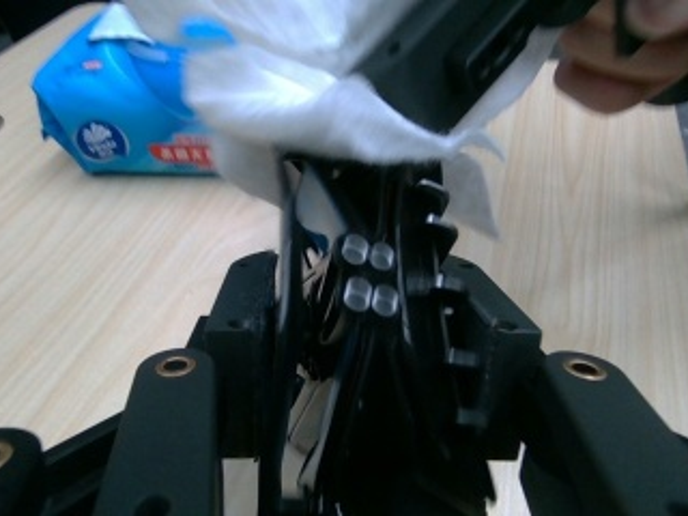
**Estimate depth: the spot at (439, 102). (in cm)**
9.0 cm

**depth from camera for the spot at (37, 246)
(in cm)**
27.0 cm

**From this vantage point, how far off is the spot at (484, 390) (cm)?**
7.4 cm

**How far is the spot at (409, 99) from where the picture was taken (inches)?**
3.4 in

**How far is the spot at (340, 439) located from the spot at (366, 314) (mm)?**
20 mm

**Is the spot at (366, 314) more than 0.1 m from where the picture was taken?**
No

